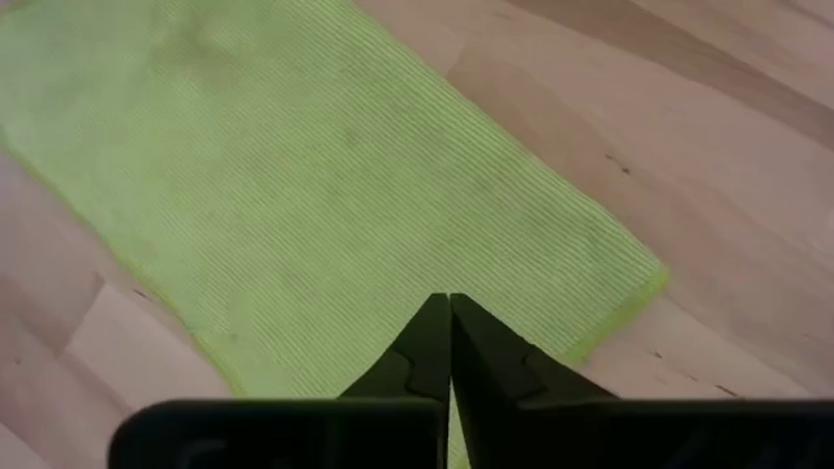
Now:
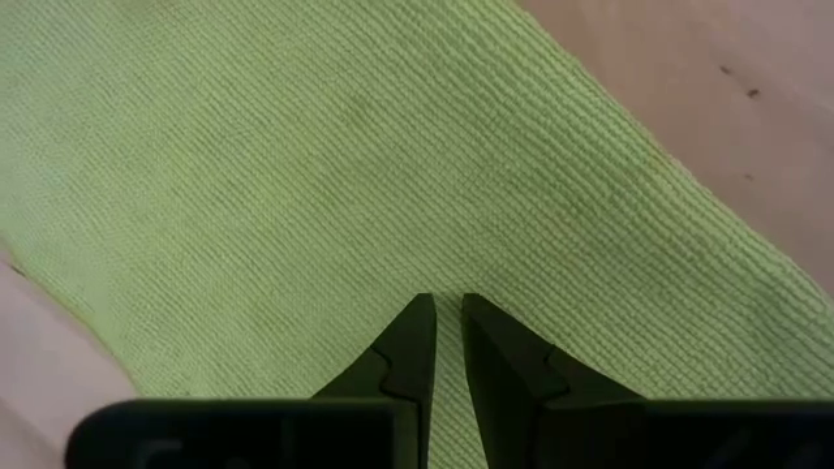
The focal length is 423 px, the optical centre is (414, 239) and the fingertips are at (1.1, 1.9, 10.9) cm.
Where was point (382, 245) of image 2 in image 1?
[368, 220]
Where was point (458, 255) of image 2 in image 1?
[415, 223]
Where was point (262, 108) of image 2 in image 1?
[290, 141]
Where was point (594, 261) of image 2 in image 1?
[496, 217]
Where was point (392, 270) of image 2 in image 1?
[376, 237]
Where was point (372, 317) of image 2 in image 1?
[365, 270]
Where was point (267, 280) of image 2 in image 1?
[294, 251]
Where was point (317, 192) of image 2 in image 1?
[325, 190]
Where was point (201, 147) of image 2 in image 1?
[249, 167]
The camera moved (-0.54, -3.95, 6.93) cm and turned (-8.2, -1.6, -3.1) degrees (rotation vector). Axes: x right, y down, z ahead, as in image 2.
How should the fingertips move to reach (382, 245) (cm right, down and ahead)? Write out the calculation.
Match in image 1: (368, 220)
Lens distortion: small
Corrected for the turn = (368, 220) rotated by (8.2, 1.6, 3.1) degrees = (382, 156)
Parallax in y = 156 - 245 = -89 px
Pixels from centre = 156 - 239 = -83 px
Depth = (focal length * move down - pixels from centre * move ahead) / parallax = (423 * (-3.95) - (-83) * 6.93) / (-89) = (-1670.85 - (-575.19)) / (-89) = -1095.66 / (-89) = 12.3 cm
Right of the camera = (x - centre x) * depth / focal length = (382 - 414) * 12.3 / 423 = -0.9 cm
Down from the camera = (y - centre y) * depth / focal length = (245 - 239) * 12.3 / 423 = 0.2 cm
Offset = (right, down, depth) - fingertips = (-0.9, 0.2, 12.3) - (1.1, 1.9, 10.9) = (-2.0, -1.7, 1.4) cm
Between the fingers? no
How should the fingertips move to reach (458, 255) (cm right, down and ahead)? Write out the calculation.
Match in image 1: (415, 223)
Lens distortion: small
Corrected for the turn = (415, 223) rotated by (8.2, 1.6, 3.1) degrees = (429, 162)
Parallax in y = 162 - 255 = -93 px
Pixels from centre = 162 - 239 = -77 px
Depth = (focal length * move down - pixels from centre * move ahead) / parallax = (423 * (-3.95) - (-77) * 6.93) / (-93) = (-1670.85 - (-533.61)) / (-93) = -1137.24 / (-93) = 12.2 cm
Right of the camera = (x - centre x) * depth / focal length = (458 - 414) * 12.2 / 423 = 1.3 cm
Down from the camera = (y - centre y) * depth / focal length = (255 - 239) * 12.2 / 423 = 0.5 cm
Offset = (right, down, depth) - fingertips = (1.3, 0.5, 12.2) - (1.1, 1.9, 10.9) = (0.2, -1.4, 1.3) cm
Between the fingers? no
